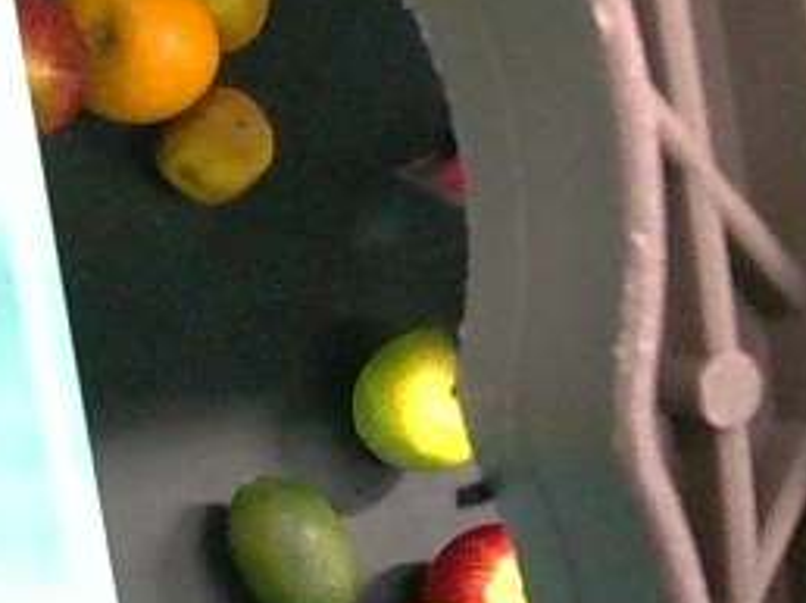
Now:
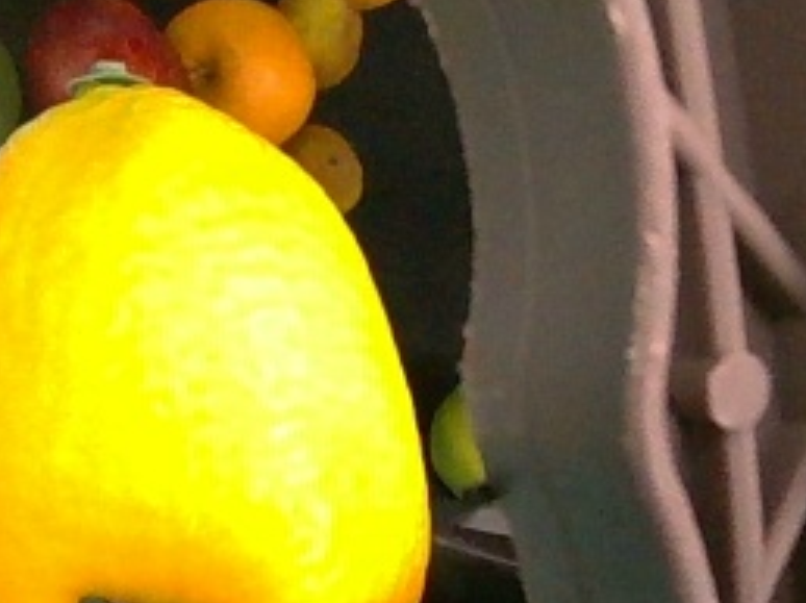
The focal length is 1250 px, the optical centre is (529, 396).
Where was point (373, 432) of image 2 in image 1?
moved
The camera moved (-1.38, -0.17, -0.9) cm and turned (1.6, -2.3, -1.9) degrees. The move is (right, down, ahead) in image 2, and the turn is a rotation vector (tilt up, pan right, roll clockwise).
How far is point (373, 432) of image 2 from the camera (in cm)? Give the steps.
Match in image 1: it moved, so can't triangulate
Depth by eye ≈ 13.1 cm
